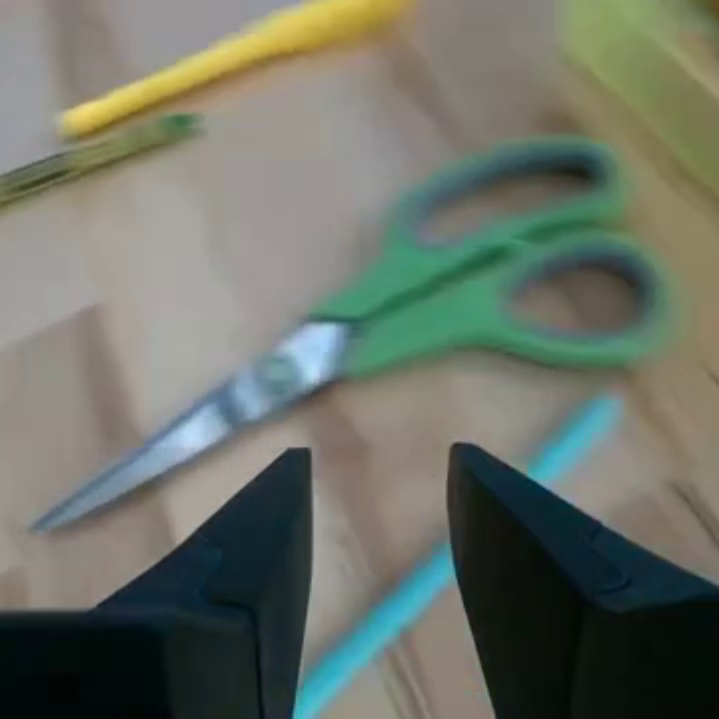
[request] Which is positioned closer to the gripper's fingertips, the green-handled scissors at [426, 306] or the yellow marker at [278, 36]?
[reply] green-handled scissors
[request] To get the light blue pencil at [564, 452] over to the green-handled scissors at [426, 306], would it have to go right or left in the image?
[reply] left
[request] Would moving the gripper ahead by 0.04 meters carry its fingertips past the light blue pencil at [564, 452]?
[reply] nope
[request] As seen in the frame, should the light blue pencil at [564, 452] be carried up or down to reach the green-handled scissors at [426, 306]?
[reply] up
